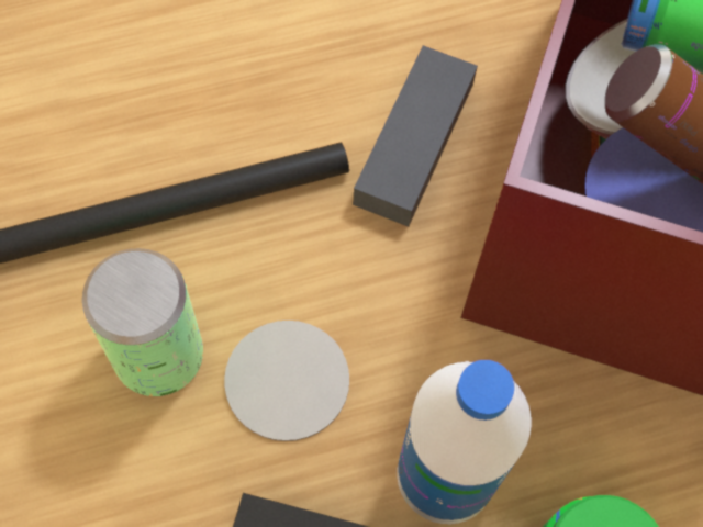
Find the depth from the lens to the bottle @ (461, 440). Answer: 63.4 cm
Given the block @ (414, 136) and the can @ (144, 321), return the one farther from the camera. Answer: the block
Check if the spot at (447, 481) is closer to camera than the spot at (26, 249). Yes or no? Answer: yes
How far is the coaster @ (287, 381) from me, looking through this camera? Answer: 82.0 cm
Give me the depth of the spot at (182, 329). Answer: 73.6 cm
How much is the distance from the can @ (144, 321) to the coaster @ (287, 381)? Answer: 14.6 cm
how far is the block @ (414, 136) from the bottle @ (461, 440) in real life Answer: 31.0 cm
